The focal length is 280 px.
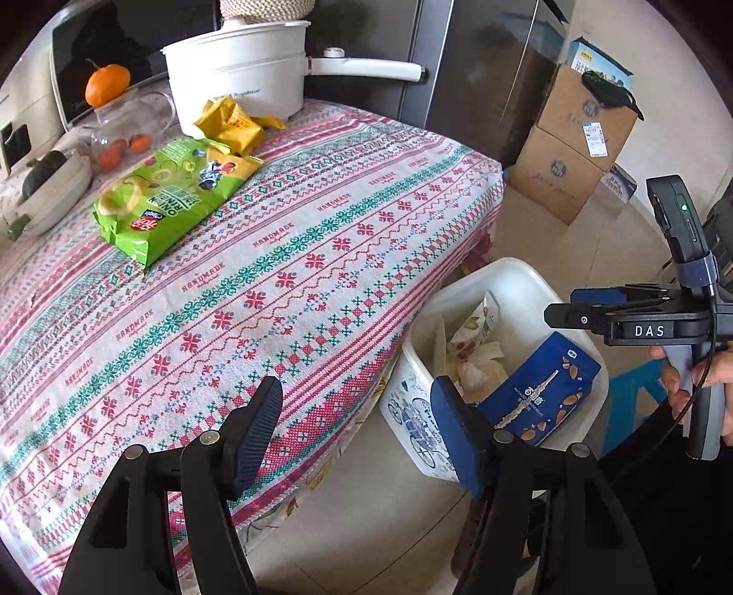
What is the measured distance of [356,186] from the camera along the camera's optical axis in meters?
0.282

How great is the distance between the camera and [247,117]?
28.1cm

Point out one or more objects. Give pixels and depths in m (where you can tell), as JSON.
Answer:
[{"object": "blue biscuit box", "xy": [538, 393], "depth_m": 0.276}, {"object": "green snack bag", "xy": [169, 196], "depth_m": 0.220}, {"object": "white bin", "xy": [526, 279], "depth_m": 0.327}, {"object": "white pot", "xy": [238, 68]}, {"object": "patterned tablecloth", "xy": [284, 256], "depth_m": 0.222}, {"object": "yellow wrapper", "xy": [231, 123], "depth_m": 0.280}]

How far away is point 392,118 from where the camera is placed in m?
0.516

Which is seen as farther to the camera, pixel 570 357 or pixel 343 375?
pixel 570 357

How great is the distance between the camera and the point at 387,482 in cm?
40.5

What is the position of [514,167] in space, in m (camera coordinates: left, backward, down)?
(-0.661, -0.950, -0.602)

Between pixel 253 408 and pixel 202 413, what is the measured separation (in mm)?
90

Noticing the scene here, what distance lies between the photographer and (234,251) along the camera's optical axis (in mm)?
220

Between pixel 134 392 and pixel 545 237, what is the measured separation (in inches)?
45.03

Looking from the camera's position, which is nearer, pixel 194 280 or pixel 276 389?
pixel 276 389

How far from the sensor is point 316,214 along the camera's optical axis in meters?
0.253

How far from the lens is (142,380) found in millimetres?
150

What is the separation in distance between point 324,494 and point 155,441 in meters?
0.343

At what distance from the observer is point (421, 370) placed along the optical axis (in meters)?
0.233

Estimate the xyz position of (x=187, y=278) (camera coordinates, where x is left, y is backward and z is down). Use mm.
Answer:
(141, -201, -25)

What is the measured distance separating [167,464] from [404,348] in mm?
208
